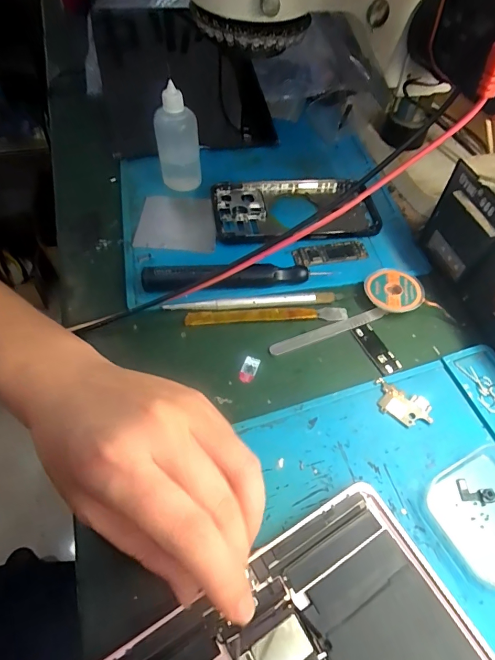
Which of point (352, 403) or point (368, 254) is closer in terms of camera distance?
point (352, 403)

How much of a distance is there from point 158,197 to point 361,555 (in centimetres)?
32.5

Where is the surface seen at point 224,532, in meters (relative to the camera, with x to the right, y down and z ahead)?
(-0.009, 0.083, 0.159)

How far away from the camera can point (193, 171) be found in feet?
1.209

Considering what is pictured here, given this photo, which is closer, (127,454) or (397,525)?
(127,454)

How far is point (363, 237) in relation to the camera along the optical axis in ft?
1.116

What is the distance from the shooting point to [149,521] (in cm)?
14.8

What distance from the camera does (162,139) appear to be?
33.7cm

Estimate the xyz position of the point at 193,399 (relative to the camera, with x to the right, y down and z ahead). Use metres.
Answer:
(-0.027, 0.036, 0.201)

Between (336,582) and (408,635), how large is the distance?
0.039 metres

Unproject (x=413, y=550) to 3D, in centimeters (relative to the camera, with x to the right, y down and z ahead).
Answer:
(9.1, 12.0, 20.2)

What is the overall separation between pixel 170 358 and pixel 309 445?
11.1cm

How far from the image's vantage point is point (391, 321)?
0.294m

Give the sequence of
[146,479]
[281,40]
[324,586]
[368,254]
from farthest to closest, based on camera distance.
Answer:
[368,254], [281,40], [324,586], [146,479]

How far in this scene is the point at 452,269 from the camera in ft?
0.938

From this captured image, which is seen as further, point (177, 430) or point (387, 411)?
point (387, 411)

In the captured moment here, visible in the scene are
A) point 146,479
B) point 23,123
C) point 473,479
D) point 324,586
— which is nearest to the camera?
point 146,479

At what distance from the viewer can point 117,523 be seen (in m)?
0.175

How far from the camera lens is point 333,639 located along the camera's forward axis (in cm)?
17.8

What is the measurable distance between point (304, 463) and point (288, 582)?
0.062 metres

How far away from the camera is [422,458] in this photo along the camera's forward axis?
232 mm

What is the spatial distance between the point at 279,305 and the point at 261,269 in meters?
0.030

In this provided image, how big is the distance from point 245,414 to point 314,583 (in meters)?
0.100
